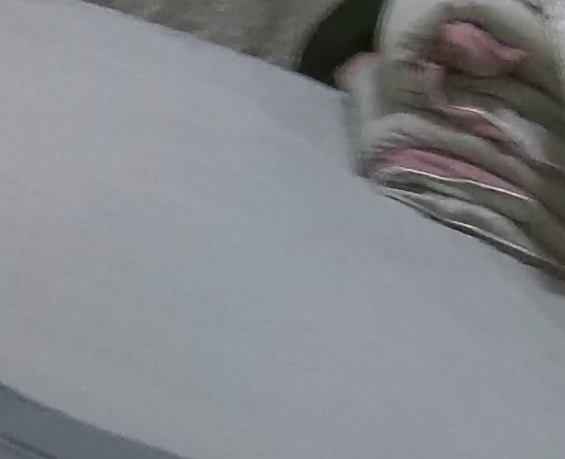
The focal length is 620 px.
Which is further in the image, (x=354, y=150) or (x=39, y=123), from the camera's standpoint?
(x=354, y=150)

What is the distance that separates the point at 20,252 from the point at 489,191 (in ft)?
1.689

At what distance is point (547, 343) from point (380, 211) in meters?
0.197

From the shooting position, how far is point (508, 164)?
648mm

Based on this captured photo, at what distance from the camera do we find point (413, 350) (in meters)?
0.336

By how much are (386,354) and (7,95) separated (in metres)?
0.346

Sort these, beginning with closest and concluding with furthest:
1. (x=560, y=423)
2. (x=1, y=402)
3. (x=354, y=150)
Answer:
(x=1, y=402) → (x=560, y=423) → (x=354, y=150)

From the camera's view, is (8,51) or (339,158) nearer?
(8,51)

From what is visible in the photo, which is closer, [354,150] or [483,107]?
[483,107]

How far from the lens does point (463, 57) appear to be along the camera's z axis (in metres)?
0.632

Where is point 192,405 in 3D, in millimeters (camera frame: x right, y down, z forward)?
(-34, 63, 218)

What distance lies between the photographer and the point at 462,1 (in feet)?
2.053

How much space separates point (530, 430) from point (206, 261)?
0.660 ft

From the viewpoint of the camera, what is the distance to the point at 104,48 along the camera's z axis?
0.713 meters

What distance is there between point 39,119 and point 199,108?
22.3cm

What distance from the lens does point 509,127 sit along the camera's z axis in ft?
2.119

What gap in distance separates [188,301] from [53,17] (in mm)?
673

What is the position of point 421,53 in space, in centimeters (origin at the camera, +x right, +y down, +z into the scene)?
(14.7, -19.9, 65.1)

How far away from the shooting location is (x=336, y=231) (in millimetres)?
462

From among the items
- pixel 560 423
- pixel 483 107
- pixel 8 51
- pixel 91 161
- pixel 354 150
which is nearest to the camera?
pixel 560 423

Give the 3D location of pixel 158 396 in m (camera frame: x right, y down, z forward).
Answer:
(-0.046, 0.059, 0.215)

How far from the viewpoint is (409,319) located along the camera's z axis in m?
0.374

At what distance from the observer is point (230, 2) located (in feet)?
6.223
